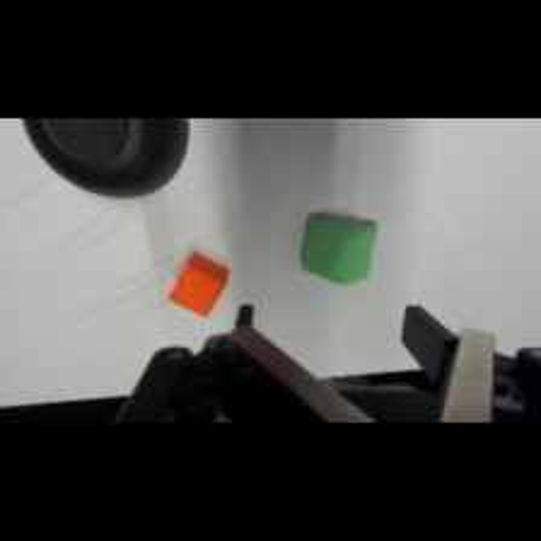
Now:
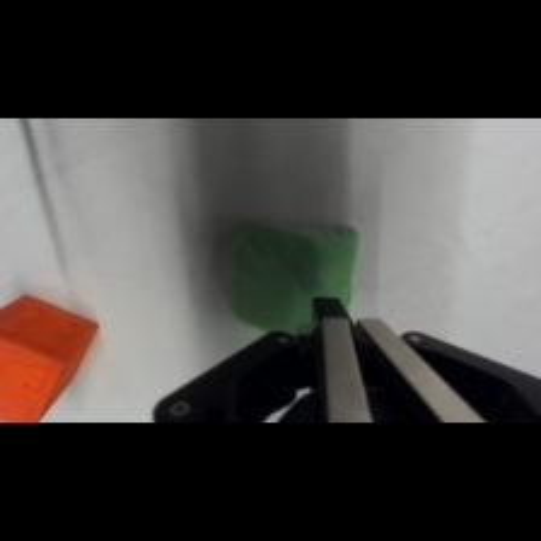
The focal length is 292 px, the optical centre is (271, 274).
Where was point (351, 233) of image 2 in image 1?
[374, 224]
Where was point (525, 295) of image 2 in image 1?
[484, 268]
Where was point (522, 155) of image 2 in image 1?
[485, 180]
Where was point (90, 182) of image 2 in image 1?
[234, 193]
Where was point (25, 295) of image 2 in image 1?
[194, 252]
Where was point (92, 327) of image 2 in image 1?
[227, 271]
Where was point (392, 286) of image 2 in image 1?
[397, 257]
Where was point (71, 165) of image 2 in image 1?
[225, 184]
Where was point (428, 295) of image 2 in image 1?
[419, 264]
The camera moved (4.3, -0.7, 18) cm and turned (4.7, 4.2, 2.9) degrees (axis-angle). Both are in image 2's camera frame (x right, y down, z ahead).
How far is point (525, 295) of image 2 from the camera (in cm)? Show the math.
Match in image 1: (484, 268)
Lens distortion: small
Without the rotation = (484, 268) rotated by (-4.7, -4.2, -2.9) degrees = (453, 282)
Parallax in x = 453 - 525 = -72 px
Pixels from centre = 453 - 271 = 182 px
Depth = (focal length * move right - pixels from centre * move ahead) / parallax = (292 * 4.3 - 182 * 18) / (-72) = (1255.6 - 3276) / (-72) = -2020.4 / (-72) = 28.1 cm
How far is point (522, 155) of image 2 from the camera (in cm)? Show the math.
Match in image 1: (485, 180)
Lens distortion: small
Without the rotation = (485, 180) rotated by (-4.7, -4.2, -2.9) degrees = (445, 200)
Parallax in x = 445 - 522 = -77 px
Pixels from centre = 445 - 271 = 174 px
Depth = (focal length * move right - pixels from centre * move ahead) / parallax = (292 * 4.3 - 174 * 18) / (-77) = (1255.6 - 3132) / (-77) = -1876.4 / (-77) = 24.4 cm
